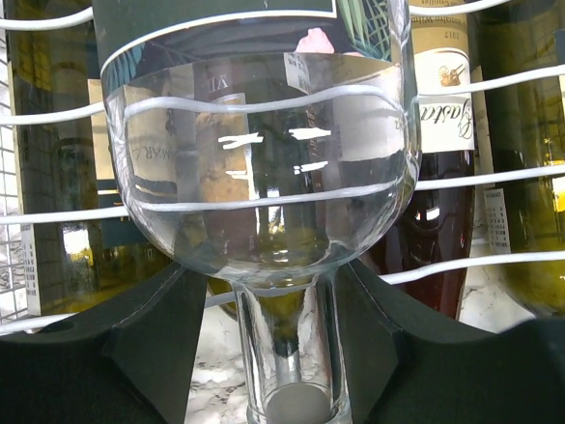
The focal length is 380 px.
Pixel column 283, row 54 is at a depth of 7.6 centimetres.
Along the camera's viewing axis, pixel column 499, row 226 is 23.3 centimetres out.
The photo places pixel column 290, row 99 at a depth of 7.9 centimetres.
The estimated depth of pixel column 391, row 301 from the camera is 9.1 centimetres.
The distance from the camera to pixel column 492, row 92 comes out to 22.9 centimetres.
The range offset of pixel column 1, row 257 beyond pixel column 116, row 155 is 14.9 centimetres.
